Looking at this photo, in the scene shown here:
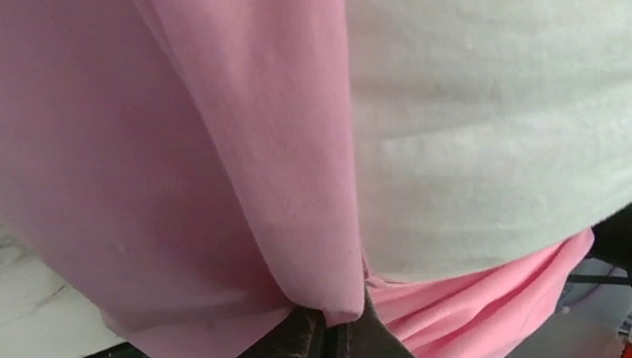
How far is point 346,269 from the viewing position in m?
0.11

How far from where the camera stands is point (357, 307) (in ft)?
0.38

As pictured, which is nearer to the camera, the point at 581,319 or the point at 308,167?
the point at 308,167

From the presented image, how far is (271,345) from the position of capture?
0.09 m

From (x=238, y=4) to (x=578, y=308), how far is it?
0.61 m

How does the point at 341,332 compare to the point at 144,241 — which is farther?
the point at 144,241

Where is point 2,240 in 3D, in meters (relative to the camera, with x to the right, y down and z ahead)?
(-0.109, 0.022, 0.186)

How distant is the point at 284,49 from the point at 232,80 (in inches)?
0.44

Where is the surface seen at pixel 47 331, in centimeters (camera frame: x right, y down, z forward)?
(-10.5, 6.0, 20.6)

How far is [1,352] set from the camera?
0.649ft

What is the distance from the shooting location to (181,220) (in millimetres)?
135

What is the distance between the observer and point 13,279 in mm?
193

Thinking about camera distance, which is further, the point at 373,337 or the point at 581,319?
the point at 581,319

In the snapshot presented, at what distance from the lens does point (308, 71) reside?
96mm

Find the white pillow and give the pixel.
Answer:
(588, 85)

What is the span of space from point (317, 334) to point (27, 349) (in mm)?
159

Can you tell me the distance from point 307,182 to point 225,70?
2.6cm

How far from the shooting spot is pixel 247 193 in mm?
104
